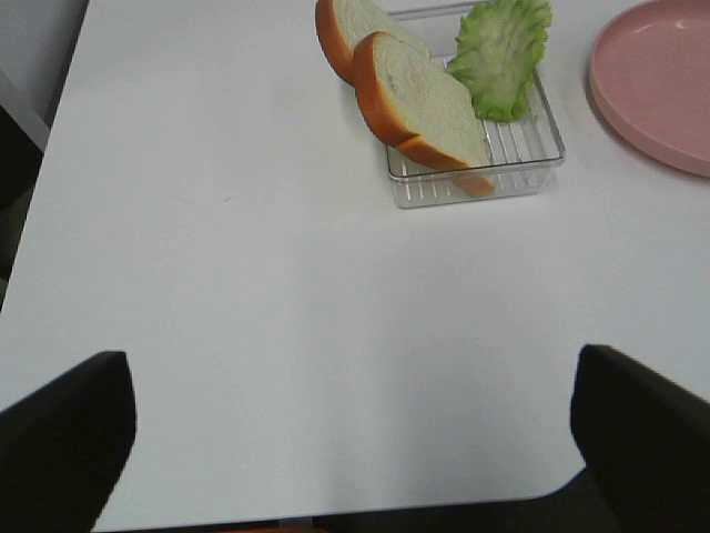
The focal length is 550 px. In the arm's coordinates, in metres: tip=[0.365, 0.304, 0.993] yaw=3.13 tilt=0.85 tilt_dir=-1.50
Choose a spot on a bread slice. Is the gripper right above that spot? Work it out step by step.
Bread slice: pixel (415, 106)
Spot straight below the gripper: (377, 480)
Gap right in the image ≈ 0.031 m
Gap up in the image ≈ 0.240 m
Image right, in the arm's axes = (cos(yaw), sin(yaw)) = (cos(3.13), sin(3.13)) = (-1.000, 0.012)
Image up, in the arm's axes = (-sin(yaw), cos(yaw)) = (-0.012, -1.000)
Move = gap right * image right + gap up * image up = 0.031 * (-1.000, 0.012) + 0.240 * (-0.012, -1.000) = (-0.034, -0.240) m
Target = tip + move = (0.365, 0.304) + (-0.034, -0.240) = (0.331, 0.064) m
Length of the move = sqrt((-0.034)^2 + (-0.240)^2) = 0.242 m
Lined up (within 0.02 m)? 0.242 >= 0.02, so no
